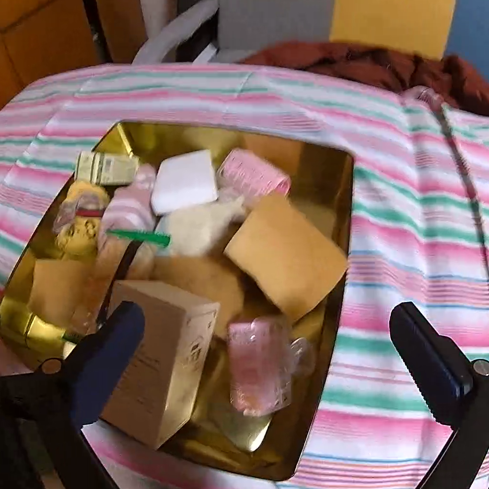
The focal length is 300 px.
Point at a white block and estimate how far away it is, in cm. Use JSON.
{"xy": [184, 181], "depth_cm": 25.5}
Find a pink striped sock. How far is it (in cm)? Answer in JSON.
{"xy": [129, 207], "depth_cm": 23.5}
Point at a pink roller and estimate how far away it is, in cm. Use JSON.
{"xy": [253, 174], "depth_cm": 27.0}
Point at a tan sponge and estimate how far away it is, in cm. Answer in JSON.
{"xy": [285, 258], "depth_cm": 17.8}
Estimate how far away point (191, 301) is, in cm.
15.3
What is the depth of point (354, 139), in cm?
34.2
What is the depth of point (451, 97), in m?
0.603
